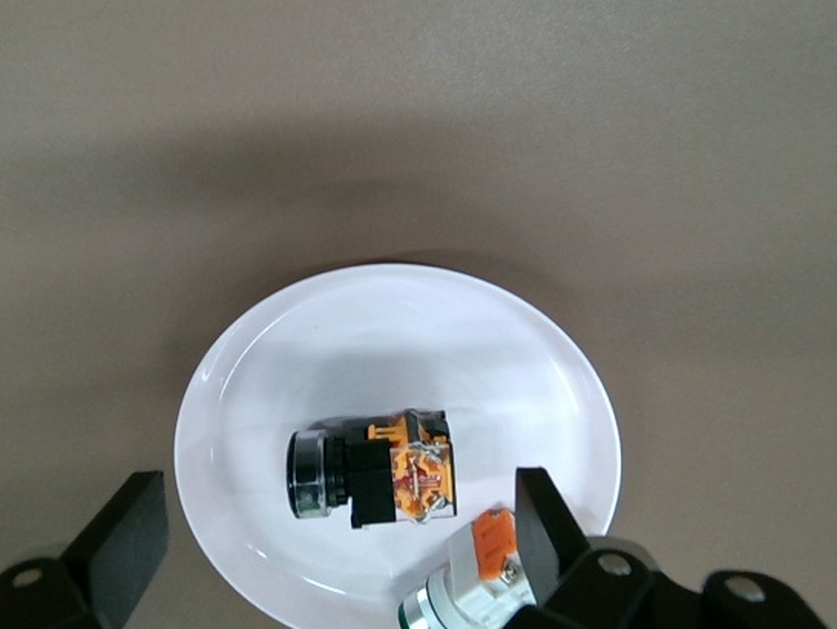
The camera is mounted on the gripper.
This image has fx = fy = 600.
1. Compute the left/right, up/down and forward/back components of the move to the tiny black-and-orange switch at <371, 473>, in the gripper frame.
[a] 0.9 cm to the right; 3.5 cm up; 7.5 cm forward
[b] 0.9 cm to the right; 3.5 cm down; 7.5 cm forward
b
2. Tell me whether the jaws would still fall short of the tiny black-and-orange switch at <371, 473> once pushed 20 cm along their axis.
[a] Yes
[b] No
b
